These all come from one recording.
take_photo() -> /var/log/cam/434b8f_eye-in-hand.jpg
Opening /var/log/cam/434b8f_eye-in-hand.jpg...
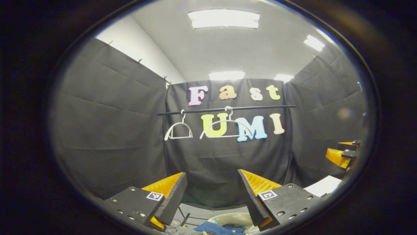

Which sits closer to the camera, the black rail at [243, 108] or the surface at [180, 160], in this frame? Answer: the black rail at [243, 108]
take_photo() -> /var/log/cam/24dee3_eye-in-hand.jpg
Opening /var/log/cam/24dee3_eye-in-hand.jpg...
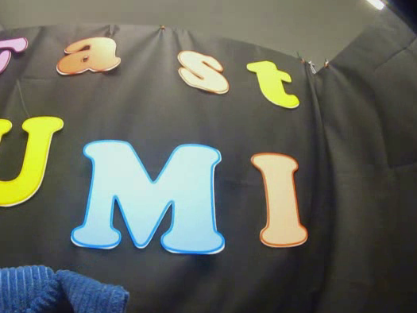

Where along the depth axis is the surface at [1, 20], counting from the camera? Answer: 159.3 cm
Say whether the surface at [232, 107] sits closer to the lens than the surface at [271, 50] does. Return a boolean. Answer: true
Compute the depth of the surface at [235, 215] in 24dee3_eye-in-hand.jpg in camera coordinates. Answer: 63.2 cm
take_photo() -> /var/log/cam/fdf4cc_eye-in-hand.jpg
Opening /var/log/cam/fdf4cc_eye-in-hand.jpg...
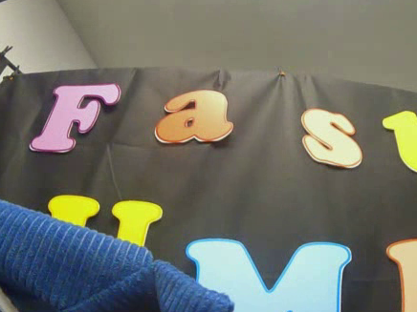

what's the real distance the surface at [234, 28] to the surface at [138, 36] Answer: 79.6 cm
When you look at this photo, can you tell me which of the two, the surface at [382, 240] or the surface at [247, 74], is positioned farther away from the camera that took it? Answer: the surface at [247, 74]
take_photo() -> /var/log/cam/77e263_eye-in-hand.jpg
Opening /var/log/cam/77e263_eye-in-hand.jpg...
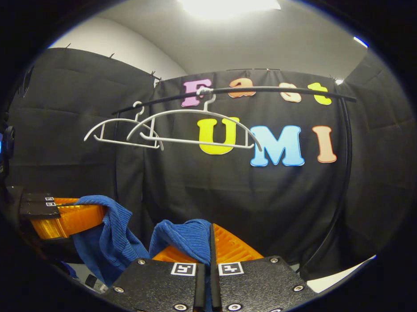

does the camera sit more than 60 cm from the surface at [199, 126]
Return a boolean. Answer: true
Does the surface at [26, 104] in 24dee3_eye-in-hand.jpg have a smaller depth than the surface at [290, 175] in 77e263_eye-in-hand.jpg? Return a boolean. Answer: true
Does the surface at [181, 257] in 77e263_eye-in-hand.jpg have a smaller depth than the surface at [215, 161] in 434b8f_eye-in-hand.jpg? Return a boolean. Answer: true
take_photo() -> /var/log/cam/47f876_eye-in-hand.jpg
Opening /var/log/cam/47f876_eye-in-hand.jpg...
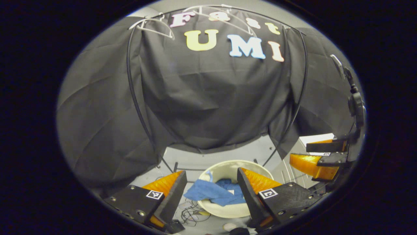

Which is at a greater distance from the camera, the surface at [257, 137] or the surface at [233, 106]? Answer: the surface at [257, 137]
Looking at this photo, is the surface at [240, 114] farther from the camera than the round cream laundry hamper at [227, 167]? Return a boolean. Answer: true
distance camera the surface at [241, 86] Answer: 83.9 cm
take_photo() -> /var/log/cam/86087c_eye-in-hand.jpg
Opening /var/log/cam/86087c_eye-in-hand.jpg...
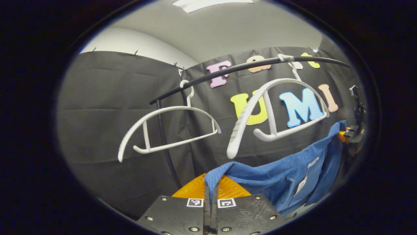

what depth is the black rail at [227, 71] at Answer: 24.3 cm
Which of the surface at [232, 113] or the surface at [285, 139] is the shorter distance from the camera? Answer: the surface at [285, 139]
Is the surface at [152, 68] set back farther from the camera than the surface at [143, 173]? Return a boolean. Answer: true
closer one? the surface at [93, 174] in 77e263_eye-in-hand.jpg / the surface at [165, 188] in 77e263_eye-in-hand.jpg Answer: the surface at [93, 174] in 77e263_eye-in-hand.jpg
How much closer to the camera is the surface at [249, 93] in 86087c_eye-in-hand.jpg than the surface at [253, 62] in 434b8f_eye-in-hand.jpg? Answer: 144.4 cm
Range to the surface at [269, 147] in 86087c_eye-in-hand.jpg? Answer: 64.4 cm
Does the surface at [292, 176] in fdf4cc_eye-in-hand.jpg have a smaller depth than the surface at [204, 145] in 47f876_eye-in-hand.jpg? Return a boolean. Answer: true
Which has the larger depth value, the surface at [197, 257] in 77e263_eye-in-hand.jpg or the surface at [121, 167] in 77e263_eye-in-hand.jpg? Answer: the surface at [121, 167] in 77e263_eye-in-hand.jpg
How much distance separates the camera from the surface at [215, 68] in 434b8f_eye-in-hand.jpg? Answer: 280.0 cm
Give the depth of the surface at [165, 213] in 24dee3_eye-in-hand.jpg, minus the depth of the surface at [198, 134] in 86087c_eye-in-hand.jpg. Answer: -41.3 cm
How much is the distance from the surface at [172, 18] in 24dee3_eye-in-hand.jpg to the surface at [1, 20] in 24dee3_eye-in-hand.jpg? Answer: 167.1 cm
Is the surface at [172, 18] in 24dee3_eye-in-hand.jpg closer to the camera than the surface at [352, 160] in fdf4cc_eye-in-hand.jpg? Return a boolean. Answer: false
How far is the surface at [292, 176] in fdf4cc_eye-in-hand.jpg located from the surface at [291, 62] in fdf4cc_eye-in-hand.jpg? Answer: 199.8 cm
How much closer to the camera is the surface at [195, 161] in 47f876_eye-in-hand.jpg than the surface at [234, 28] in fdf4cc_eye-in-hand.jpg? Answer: 111.9 cm
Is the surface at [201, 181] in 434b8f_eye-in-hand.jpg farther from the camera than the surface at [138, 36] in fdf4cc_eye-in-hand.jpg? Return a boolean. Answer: false
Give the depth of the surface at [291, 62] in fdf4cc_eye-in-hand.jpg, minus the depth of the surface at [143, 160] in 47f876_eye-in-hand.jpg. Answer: 150.6 cm
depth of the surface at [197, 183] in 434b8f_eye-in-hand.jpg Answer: 101.0 cm
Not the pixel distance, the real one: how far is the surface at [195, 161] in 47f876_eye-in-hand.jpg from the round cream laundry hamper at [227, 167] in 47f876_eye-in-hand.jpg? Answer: 53.0 cm
